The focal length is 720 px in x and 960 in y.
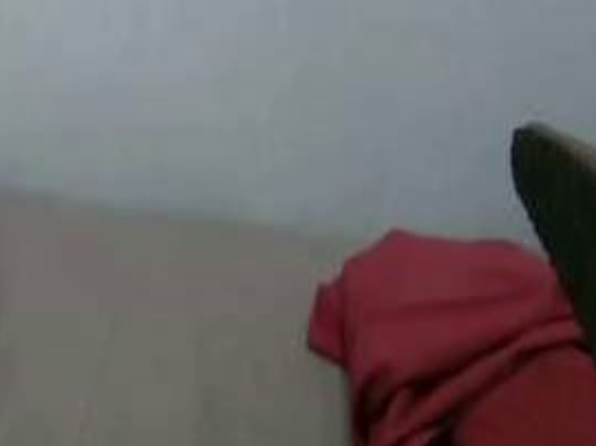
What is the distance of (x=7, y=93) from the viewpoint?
0.504 metres

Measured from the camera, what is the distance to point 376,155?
1.771ft

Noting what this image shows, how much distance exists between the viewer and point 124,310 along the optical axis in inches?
18.38

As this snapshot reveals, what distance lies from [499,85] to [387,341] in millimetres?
167

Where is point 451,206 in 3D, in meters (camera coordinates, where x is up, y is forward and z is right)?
(0.010, 0.557, 0.109)

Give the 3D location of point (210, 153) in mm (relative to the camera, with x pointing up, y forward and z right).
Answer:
(39, 534, -66)

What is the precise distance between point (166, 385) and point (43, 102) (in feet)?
0.642

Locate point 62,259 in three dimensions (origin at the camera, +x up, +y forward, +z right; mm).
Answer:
(-20, 490, -166)

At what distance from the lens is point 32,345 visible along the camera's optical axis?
42.6cm

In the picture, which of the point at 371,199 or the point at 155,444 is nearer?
the point at 155,444

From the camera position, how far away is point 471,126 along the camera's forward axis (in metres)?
0.534

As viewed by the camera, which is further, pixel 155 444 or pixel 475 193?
pixel 475 193

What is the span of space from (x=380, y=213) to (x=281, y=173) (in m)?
0.078

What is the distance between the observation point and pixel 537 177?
0.126 metres

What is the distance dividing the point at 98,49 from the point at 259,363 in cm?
20.1

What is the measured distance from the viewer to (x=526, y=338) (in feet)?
1.477

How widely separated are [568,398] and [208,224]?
0.835 feet

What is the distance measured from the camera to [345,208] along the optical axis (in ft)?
1.829

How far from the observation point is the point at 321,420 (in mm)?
434

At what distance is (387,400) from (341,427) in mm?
29
